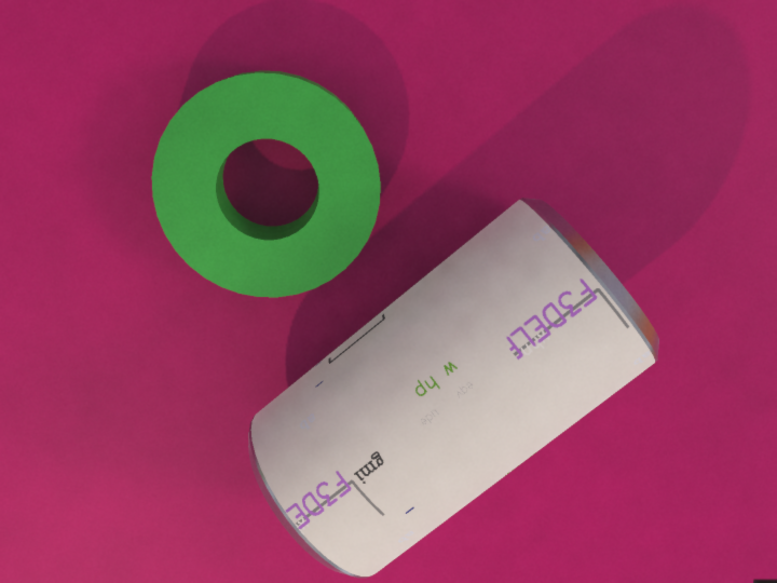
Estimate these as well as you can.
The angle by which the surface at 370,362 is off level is 64°.
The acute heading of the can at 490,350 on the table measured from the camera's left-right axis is 40°.
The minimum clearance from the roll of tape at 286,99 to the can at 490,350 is 1.8 cm.
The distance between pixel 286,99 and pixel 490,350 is 9.6 cm.
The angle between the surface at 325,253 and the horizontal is 0°.
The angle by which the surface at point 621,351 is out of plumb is 74°.
